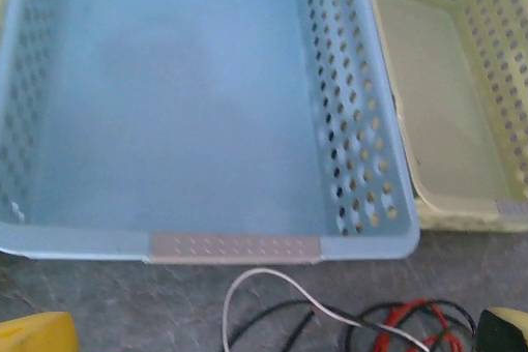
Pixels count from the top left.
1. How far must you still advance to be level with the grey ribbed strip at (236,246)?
Around 7.8 centimeters forward.
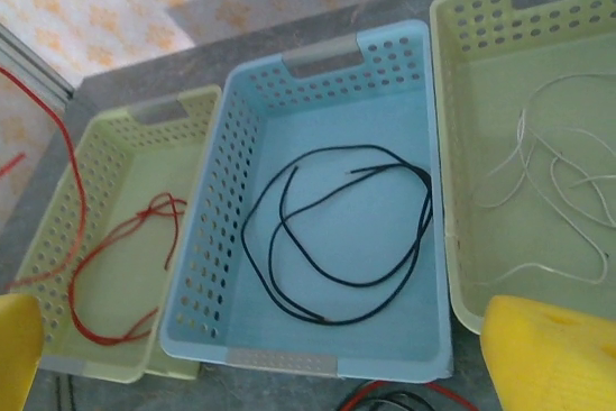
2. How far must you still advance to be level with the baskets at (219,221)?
Around 27.7 centimeters forward.
